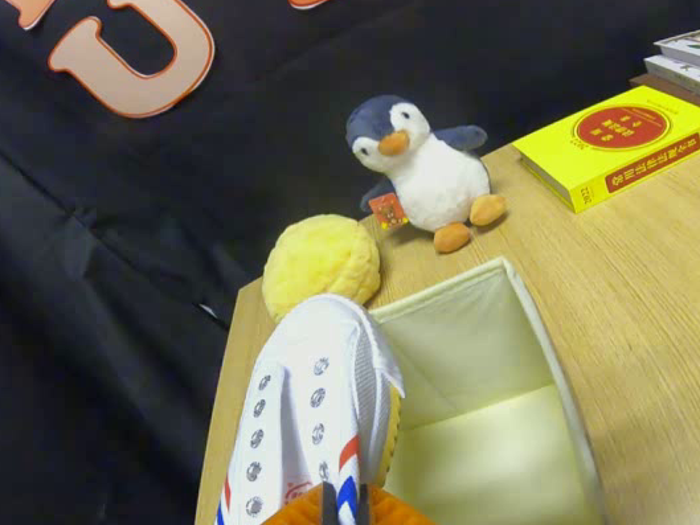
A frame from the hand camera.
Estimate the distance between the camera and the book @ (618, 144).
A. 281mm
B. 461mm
B. 461mm
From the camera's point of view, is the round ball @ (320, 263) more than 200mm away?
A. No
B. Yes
B. Yes
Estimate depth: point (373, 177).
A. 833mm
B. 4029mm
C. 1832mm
A. 833mm
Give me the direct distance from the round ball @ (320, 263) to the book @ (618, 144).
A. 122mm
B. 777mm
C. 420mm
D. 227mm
C. 420mm
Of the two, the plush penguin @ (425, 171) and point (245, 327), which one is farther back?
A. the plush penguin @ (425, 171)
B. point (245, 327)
B. point (245, 327)
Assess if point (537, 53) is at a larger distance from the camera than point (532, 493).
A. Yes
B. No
A. Yes
